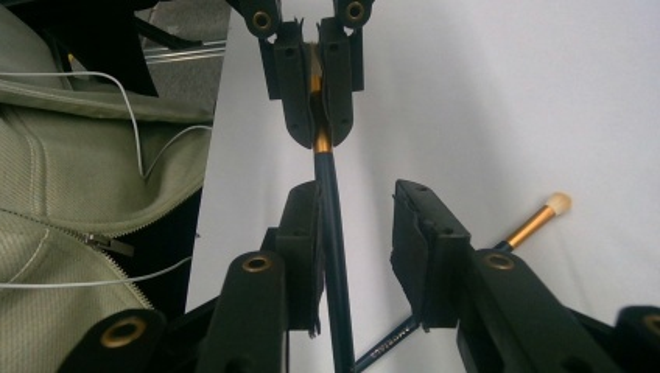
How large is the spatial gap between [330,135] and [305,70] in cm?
2.6

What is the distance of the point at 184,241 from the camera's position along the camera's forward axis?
0.258 metres

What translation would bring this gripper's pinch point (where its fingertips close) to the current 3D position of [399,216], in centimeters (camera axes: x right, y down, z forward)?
(1.1, 0.2, -1.5)

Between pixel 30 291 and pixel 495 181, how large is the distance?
0.281 metres

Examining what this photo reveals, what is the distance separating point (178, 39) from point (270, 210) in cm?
131.8

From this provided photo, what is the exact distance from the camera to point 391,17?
289 millimetres

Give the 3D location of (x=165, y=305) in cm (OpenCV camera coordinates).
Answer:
(-11.2, 8.2, 23.1)

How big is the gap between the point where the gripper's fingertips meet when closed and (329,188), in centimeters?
1.4

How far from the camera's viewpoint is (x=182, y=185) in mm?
297

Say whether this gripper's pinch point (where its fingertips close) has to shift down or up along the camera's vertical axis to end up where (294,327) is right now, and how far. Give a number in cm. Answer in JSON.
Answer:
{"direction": "down", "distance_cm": 2.6}

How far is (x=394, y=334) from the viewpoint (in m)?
0.171

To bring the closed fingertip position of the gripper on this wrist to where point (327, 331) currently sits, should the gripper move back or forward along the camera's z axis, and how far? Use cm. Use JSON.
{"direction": "forward", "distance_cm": 6.6}

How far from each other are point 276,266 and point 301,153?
17.0cm

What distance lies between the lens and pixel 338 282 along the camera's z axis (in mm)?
113

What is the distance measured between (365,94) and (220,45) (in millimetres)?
1219

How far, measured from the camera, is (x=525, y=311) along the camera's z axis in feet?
0.181

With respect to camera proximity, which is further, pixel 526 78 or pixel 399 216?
pixel 526 78

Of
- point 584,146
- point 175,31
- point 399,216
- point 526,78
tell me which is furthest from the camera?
point 175,31

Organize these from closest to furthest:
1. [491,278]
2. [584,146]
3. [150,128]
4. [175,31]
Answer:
[491,278] < [584,146] < [150,128] < [175,31]

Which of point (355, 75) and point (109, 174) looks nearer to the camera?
point (355, 75)

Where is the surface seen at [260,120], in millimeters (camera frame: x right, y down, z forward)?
(-51, -49, 250)

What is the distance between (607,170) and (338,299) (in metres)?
0.196

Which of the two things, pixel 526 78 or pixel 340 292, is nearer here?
pixel 340 292

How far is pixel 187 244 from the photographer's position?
0.256 meters

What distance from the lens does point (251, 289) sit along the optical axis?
0.202 ft

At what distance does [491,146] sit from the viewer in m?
0.220

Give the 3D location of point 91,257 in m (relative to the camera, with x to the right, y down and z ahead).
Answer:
(-0.156, 0.046, 0.219)
